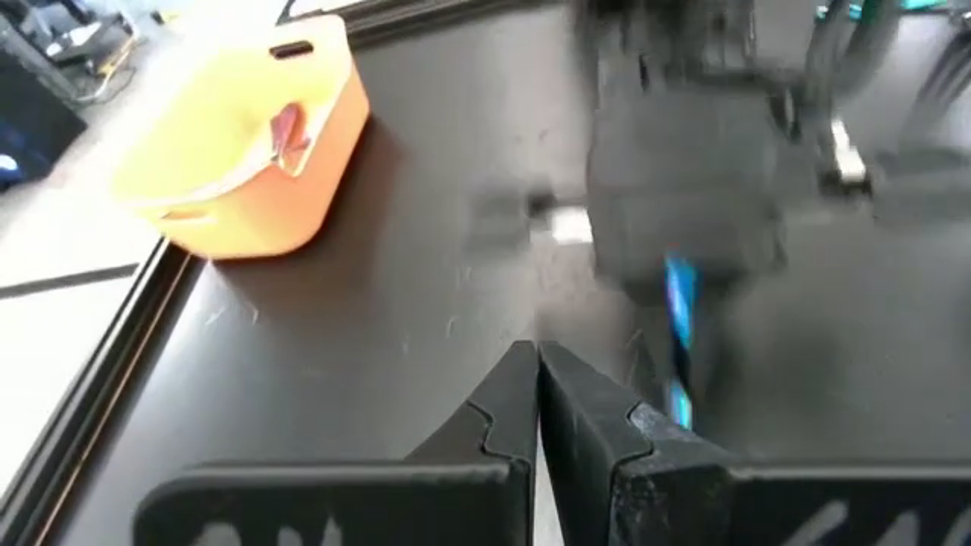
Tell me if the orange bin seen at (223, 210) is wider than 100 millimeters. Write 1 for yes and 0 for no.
1
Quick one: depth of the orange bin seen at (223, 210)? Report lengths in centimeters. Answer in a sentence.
In this image, the depth of the orange bin seen at (223, 210) is roughly 31.9 centimeters.
